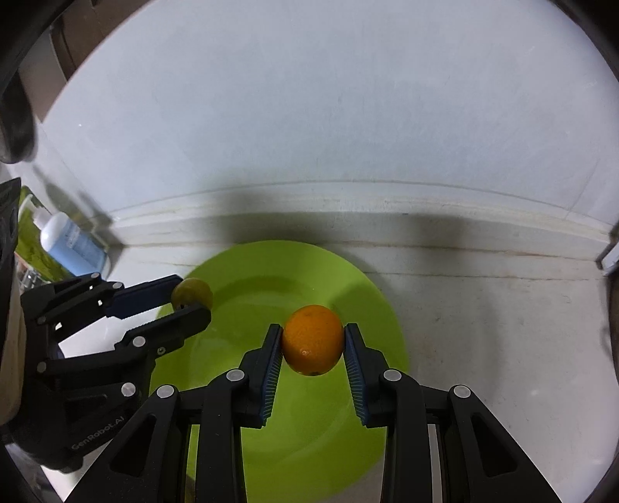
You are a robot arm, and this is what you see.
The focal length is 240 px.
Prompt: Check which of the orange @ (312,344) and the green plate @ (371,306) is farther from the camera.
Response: The green plate, it's more distant.

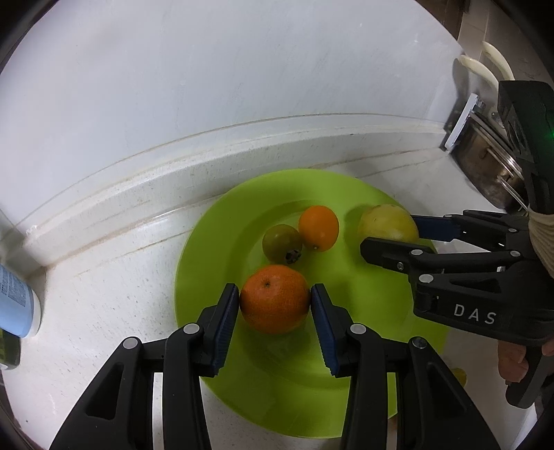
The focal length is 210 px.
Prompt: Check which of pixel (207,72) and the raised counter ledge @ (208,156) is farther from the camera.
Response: The raised counter ledge @ (208,156), it's more distant.

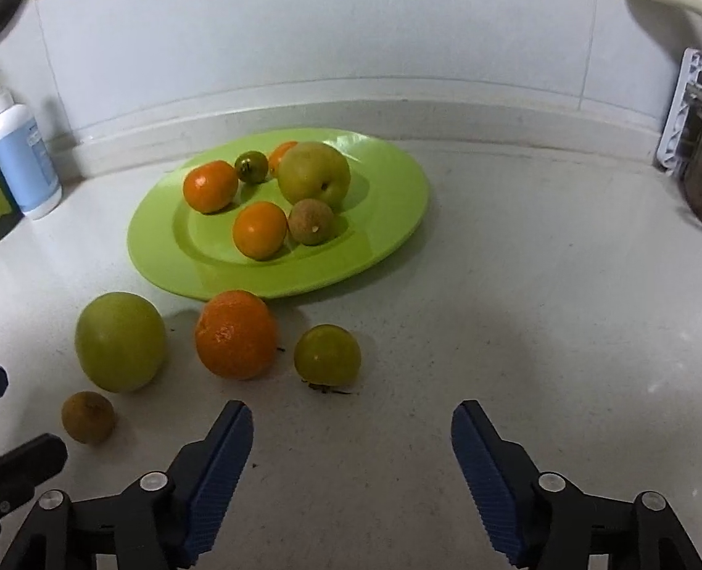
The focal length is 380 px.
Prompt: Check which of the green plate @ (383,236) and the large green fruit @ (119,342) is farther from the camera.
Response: The green plate, it's more distant.

